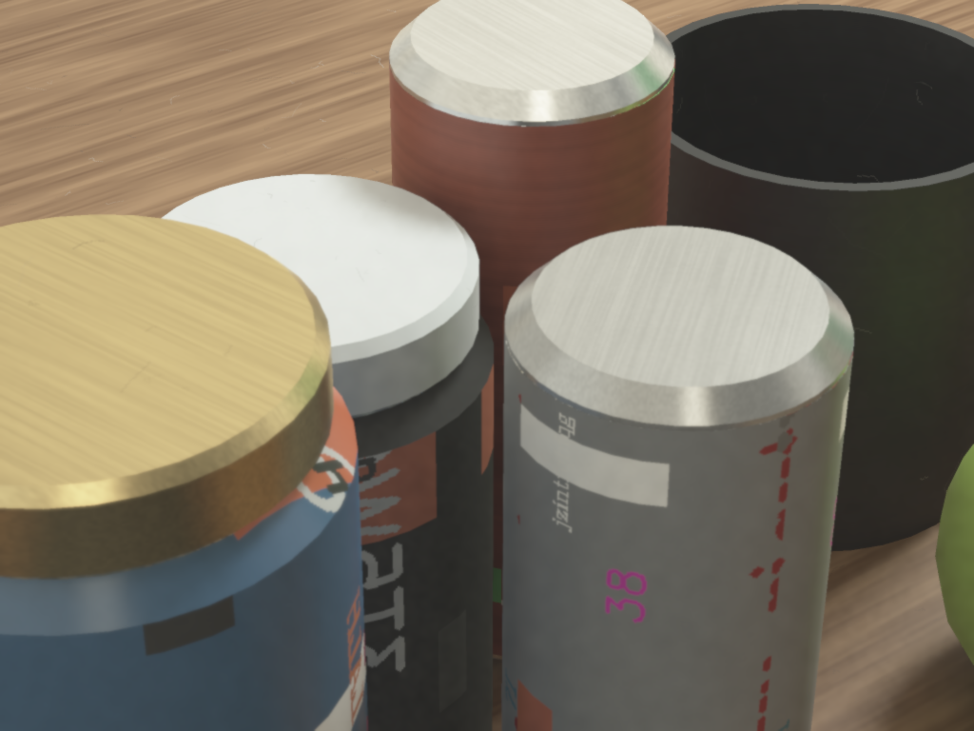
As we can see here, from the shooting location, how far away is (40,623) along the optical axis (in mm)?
288

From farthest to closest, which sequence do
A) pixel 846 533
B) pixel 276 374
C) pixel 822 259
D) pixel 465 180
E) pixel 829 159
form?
pixel 829 159
pixel 846 533
pixel 822 259
pixel 465 180
pixel 276 374

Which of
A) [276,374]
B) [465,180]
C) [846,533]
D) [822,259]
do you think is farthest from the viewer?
[846,533]

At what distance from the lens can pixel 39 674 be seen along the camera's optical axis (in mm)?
291

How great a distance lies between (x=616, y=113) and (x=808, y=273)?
0.067 metres

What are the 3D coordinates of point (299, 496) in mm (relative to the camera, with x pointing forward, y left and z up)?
(305, 25, -18)

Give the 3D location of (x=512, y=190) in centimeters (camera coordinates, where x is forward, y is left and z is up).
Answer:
(40.6, -0.5, 3.1)

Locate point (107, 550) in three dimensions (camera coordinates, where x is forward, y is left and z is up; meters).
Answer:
(0.285, 0.048, -0.023)

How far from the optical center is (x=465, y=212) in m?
0.412

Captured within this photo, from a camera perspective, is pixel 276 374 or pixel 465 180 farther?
pixel 465 180

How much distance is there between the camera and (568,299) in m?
0.343

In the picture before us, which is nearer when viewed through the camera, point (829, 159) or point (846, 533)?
point (846, 533)

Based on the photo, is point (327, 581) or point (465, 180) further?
point (465, 180)

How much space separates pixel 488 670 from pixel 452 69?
0.379 ft

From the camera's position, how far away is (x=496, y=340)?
0.425 metres

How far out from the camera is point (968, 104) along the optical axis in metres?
0.514

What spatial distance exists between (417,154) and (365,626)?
3.40 inches

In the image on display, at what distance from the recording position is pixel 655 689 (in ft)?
1.152

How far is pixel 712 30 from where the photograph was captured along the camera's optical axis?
1.697ft

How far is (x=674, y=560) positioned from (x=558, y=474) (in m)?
0.021

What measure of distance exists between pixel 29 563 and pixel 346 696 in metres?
0.062

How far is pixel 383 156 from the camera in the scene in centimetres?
65.5

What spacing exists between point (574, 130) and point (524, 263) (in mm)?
28
